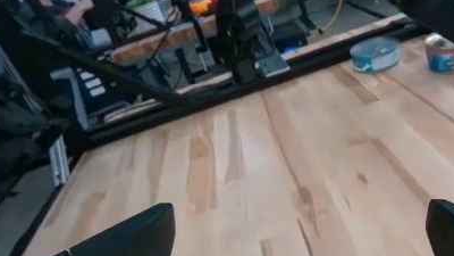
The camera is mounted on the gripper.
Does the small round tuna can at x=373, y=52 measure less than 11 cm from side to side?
Yep

